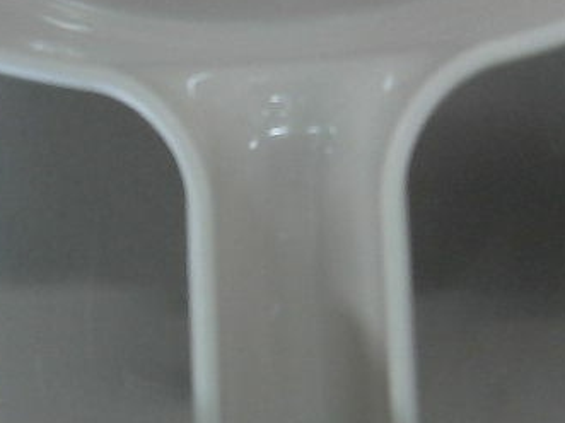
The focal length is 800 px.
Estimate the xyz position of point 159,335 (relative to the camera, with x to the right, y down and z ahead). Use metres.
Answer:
(-0.033, 0.033, 0.210)

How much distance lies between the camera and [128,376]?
0.213m

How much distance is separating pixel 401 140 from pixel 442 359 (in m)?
0.096

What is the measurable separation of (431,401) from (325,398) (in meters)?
0.096

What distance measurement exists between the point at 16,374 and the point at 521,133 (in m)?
0.146

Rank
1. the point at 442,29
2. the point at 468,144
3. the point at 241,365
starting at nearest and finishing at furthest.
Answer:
the point at 241,365 → the point at 442,29 → the point at 468,144

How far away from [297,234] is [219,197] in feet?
0.048

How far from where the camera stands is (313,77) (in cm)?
13.8

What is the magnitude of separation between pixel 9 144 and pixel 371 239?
0.107 meters

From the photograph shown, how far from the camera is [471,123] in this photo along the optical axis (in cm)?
19.5

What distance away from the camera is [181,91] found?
0.443 feet

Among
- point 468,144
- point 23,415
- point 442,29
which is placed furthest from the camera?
point 23,415

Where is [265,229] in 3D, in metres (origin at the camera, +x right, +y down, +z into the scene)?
(-0.003, 0.003, 0.134)

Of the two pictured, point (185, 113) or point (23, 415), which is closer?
point (185, 113)

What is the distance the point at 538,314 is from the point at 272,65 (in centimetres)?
11.0

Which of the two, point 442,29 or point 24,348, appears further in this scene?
point 24,348

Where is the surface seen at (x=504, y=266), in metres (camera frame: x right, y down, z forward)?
(0.056, 0.014, 0.205)

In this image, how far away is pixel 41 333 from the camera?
211 mm

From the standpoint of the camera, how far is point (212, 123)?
0.135 m

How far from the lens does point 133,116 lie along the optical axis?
0.641ft

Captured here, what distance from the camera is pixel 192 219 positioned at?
13.1 centimetres

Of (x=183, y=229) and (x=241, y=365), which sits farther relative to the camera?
(x=183, y=229)

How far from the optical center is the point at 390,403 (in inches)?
4.85
